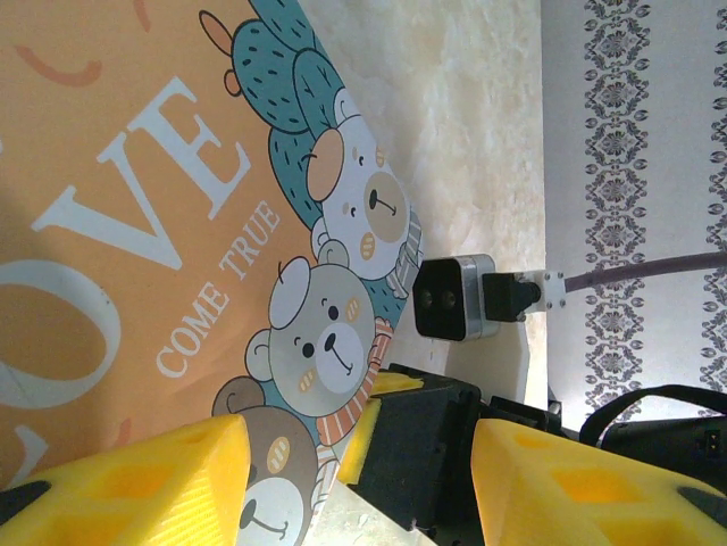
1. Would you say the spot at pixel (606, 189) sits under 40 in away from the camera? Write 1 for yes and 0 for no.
1
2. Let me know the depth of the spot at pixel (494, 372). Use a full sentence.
The estimated depth of the spot at pixel (494, 372) from the camera is 8.5 in.
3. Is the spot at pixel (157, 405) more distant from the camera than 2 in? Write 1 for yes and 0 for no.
1
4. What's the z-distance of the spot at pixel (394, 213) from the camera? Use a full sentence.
The range from the camera to the spot at pixel (394, 213) is 6.0 in.
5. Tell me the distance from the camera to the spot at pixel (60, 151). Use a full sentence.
The depth of the spot at pixel (60, 151) is 2.8 in.
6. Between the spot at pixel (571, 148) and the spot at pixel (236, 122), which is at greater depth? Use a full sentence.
As for the spot at pixel (571, 148) and the spot at pixel (236, 122), the farther away is the spot at pixel (571, 148).
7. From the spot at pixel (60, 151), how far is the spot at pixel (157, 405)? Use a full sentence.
The segment joining the spot at pixel (60, 151) and the spot at pixel (157, 405) has a length of 1.9 in.
